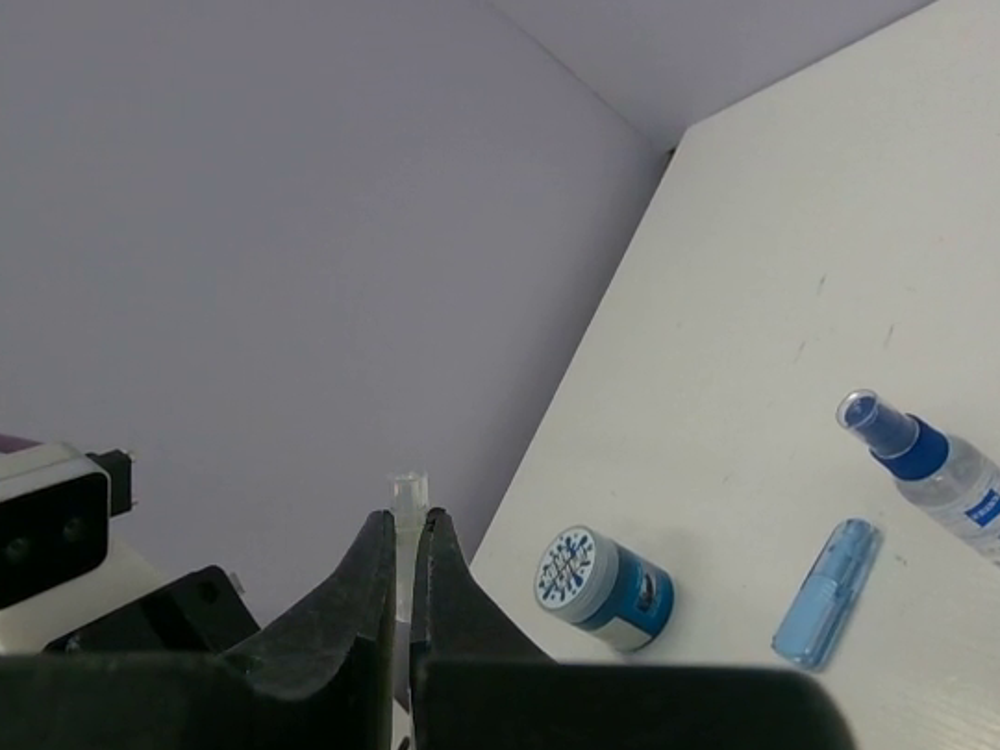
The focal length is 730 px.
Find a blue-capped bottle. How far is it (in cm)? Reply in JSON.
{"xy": [945, 476], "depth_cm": 27.8}
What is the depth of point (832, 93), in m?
0.618
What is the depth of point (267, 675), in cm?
7.0
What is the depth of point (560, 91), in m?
0.830
